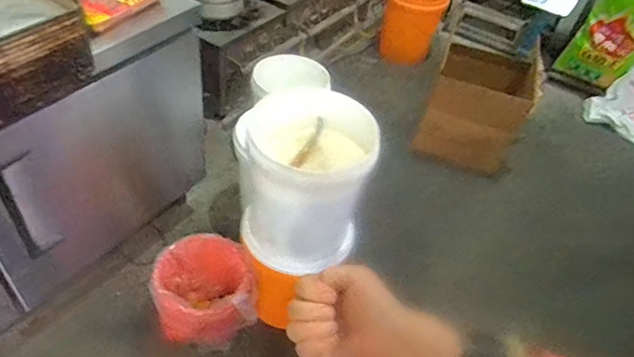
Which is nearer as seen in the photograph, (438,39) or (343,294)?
(343,294)

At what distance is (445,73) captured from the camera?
2.146 meters

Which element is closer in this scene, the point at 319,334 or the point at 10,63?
the point at 319,334

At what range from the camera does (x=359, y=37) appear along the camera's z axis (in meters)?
2.694

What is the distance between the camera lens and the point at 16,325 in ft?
4.577

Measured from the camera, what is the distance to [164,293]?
4.065 feet

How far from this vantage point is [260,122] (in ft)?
4.137

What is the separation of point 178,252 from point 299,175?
1.836 ft

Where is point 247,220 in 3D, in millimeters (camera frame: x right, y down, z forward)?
(-188, 114, 1287)

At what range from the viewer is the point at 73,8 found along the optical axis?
0.894 meters

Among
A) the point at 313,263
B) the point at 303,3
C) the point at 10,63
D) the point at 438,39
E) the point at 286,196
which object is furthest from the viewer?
the point at 438,39

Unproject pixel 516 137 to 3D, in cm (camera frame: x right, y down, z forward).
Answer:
(86.4, -17.5, 223.3)

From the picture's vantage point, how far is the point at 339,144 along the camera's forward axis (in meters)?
1.209

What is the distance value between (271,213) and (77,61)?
0.543 metres

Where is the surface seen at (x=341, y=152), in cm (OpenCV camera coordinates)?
(5.6, -6.2, 120.5)

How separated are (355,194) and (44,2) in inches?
29.52

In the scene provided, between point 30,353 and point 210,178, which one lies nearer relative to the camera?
point 30,353

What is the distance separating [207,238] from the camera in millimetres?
1384

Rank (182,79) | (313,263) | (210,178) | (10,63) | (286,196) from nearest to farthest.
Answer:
1. (10,63)
2. (286,196)
3. (313,263)
4. (182,79)
5. (210,178)

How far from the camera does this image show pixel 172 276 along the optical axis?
53.82 inches

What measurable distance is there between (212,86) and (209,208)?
0.541 m

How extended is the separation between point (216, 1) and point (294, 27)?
16.11 inches

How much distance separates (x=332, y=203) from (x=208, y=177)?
820 mm
